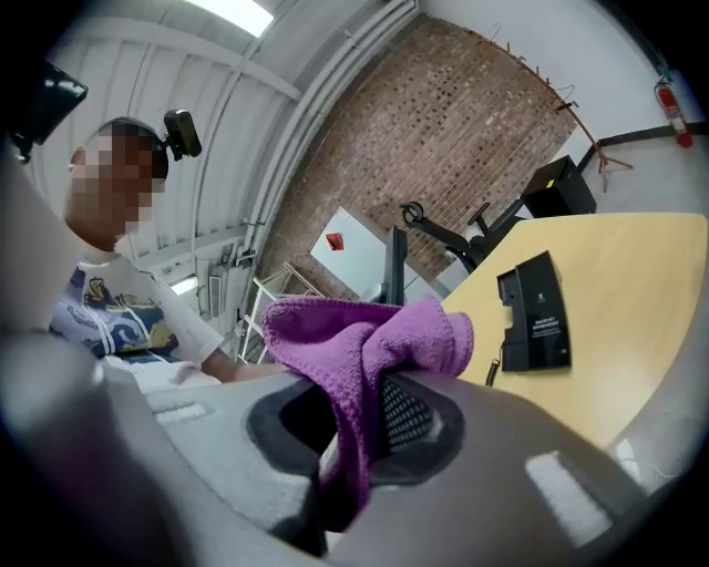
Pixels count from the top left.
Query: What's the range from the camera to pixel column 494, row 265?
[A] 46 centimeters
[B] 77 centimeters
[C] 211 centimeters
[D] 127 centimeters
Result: A
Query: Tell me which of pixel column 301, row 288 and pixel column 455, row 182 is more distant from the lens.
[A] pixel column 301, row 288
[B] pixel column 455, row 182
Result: A
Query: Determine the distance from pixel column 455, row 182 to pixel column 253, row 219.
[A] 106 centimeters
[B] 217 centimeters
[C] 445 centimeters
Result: B
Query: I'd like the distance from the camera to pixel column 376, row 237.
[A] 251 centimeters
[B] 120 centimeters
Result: B
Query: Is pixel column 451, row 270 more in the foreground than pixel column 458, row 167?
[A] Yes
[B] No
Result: B
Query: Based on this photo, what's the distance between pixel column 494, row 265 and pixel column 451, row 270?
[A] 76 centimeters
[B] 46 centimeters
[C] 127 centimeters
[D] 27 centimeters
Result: C
